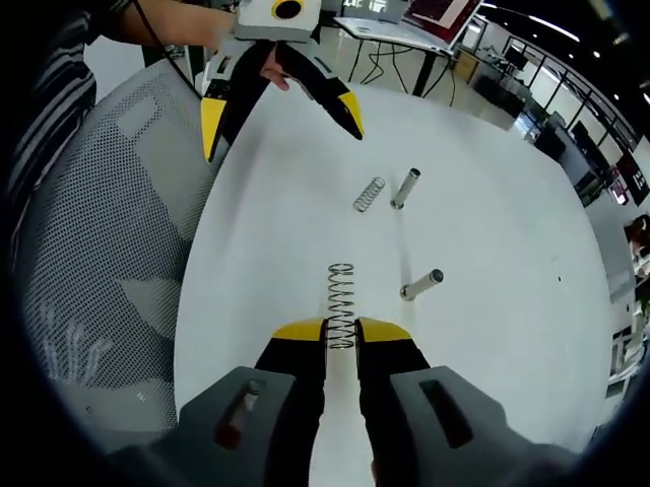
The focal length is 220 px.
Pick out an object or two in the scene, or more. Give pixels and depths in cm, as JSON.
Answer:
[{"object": "loose spring", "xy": [368, 194], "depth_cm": 26.8}, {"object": "held spring", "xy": [340, 294], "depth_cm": 19.9}]

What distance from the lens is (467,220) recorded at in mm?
281

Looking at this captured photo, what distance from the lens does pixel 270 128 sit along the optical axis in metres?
0.326

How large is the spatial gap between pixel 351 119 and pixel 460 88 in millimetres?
4170

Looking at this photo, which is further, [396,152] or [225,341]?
[396,152]

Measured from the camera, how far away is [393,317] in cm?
19.4

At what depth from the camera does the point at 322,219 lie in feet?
0.794

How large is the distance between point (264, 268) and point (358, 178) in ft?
0.564

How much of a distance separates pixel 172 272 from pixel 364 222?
232 mm

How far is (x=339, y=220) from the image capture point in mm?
245

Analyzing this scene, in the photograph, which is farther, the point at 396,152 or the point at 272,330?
the point at 396,152

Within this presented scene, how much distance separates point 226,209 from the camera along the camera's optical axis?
0.231 metres

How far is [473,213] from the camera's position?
293 mm

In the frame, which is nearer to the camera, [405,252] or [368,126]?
[405,252]

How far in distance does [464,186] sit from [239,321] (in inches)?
15.39

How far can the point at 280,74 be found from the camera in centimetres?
18.5

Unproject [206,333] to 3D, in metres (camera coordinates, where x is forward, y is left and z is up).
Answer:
(0.158, 0.118, -0.091)

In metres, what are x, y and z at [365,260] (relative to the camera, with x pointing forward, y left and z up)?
(0.223, -0.032, -0.026)
